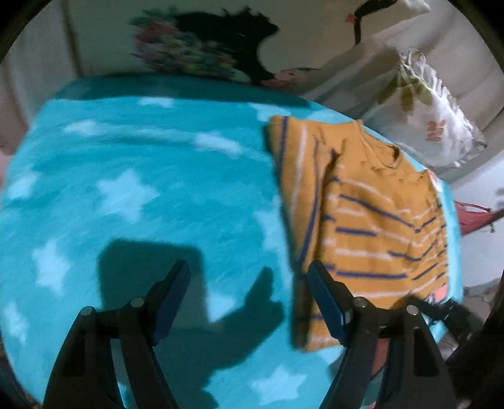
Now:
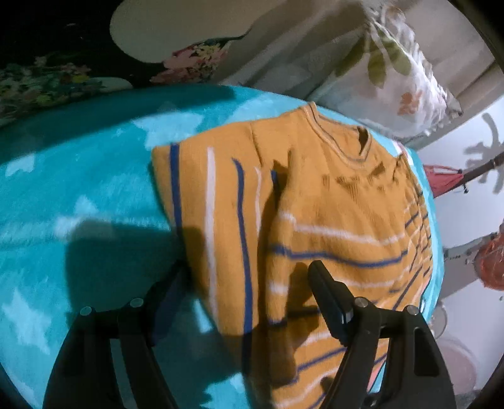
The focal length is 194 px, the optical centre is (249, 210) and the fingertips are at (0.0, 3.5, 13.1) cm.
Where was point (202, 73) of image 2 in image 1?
[292, 86]
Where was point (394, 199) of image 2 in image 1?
[413, 193]
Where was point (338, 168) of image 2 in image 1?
[373, 163]
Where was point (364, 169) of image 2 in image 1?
[393, 171]
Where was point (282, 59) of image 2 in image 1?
[342, 88]
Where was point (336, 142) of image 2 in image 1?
[374, 149]
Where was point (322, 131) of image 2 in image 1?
[364, 139]
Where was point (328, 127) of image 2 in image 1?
[369, 139]
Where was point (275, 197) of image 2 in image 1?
[332, 164]
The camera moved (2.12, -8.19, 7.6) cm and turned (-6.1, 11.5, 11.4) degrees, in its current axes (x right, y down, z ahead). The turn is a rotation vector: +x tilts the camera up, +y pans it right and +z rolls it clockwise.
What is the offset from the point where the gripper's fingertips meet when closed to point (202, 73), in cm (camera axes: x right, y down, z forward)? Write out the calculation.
Match in image 1: (292, 86)
Lens distortion: too large to triangulate
Depth by eye ≈ 15.2 cm
Right of the camera ≈ -4.6 cm
Down from the camera ≈ -13.6 cm
Offset = (right, down, depth) − fingertips = (-4.6, -13.6, 15.2) − (0.0, 3.5, 13.1) = (-4.6, -17.1, 2.1) cm
If I closed now, would that point be between the fingertips? no
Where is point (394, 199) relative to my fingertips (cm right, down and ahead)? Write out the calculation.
Match in image 1: (413, 193)
Lens distortion: too large to triangulate
Depth by eye ≈ 18.4 cm
Right of the camera ≈ 17.4 cm
Down from the camera ≈ -1.3 cm
Offset = (right, down, depth) − fingertips = (17.4, -1.3, 18.4) − (0.0, 3.5, 13.1) = (17.4, -4.8, 5.3) cm
If I closed now, would that point be between the fingertips? no
